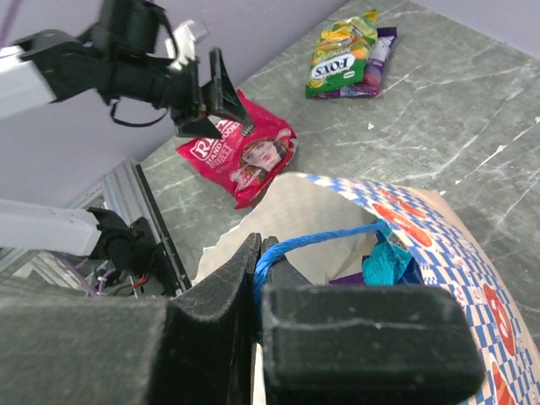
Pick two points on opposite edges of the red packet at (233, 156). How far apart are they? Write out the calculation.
Actual size ≈ 17.8 cm
Edge pixels: (211, 180), (273, 114)
Apparent size = √((273 - 211)² + (180 - 114)²) = 91 px
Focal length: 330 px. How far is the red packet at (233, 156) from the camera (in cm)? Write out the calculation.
Depth = focal length · actual size / apparent size = 330 · 17.8 / 91 = 64.5 cm
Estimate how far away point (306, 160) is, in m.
0.62
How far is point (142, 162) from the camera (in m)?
0.79
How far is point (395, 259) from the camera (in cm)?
41.1
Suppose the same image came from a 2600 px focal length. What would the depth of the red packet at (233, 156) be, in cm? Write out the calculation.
Depth = focal length · actual size / apparent size = 2600 · 17.8 / 91 = 508.6 cm
